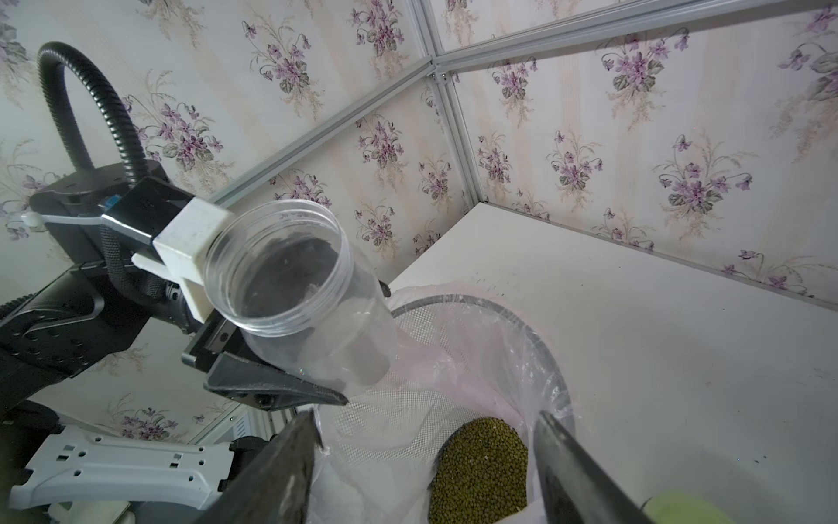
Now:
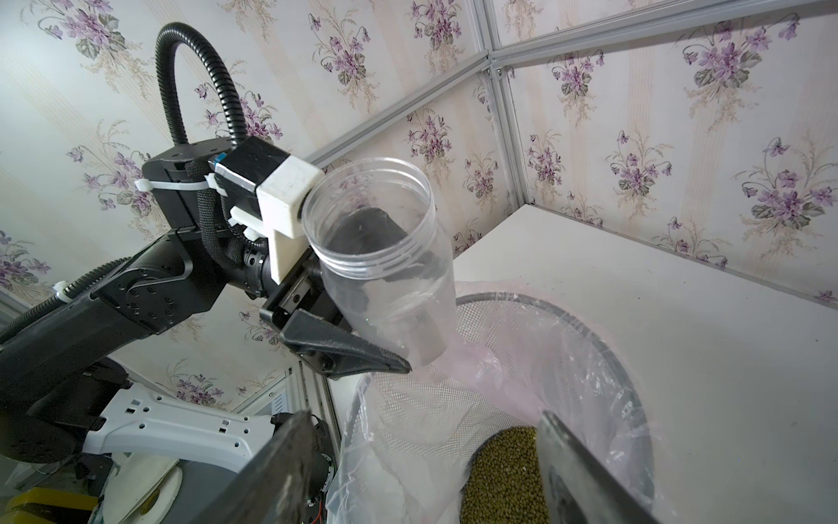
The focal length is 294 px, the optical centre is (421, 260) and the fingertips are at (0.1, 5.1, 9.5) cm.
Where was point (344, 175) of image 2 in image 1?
[258, 215]
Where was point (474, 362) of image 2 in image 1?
[430, 363]
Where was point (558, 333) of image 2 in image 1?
[499, 329]
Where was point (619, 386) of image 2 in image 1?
[548, 373]
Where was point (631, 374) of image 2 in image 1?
[558, 360]
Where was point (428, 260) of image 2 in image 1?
[354, 292]
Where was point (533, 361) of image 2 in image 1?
[483, 356]
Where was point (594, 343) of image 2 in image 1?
[528, 335]
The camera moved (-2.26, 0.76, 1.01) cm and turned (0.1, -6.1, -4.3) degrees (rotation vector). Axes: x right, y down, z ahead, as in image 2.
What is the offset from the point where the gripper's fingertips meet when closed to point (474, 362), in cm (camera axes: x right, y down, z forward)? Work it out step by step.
Match in image 1: (430, 363)
Lens distortion: small
Without the rotation = (430, 363) rotated by (-0.1, 6.1, 4.3) degrees = (454, 366)
Shift in x = 454 - 474 = -20 px
Pixels from centre = 454 - 421 = 33 px
Depth = (focal length × move right - pixels from centre × move ahead) / shift = (294 × (-2.26) - 33 × 1.01) / (-20) = (-664.44 - 33.33) / (-20) = -697.77 / (-20) = 34.9 cm
Right of the camera ≈ 6.3 cm
Down from the camera ≈ 11.3 cm
From the fingertips = (right, down, depth) - fingertips = (6.3, 11.3, 34.9) - (0.1, 5.1, 9.5) = (6.2, 6.2, 25.4) cm
If I closed now, would that point be between the fingertips? no
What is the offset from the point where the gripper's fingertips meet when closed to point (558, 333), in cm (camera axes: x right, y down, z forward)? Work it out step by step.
Match in image 1: (499, 329)
Lens distortion: small
Without the rotation = (499, 329) rotated by (-0.1, 6.1, 4.3) degrees = (528, 339)
Shift in x = 528 - 558 = -30 px
Pixels from centre = 528 - 421 = 107 px
Depth = (focal length × move right - pixels from centre × move ahead) / shift = (294 × (-2.26) - 107 × 1.01) / (-30) = (-664.44 - 108.07) / (-30) = -772.51 / (-30) = 25.8 cm
Right of the camera ≈ 11.9 cm
Down from the camera ≈ 6.0 cm
From the fingertips = (right, down, depth) - fingertips = (11.9, 6.0, 25.8) - (0.1, 5.1, 9.5) = (11.8, 0.9, 16.3) cm
If I closed now, would that point be between the fingertips? no
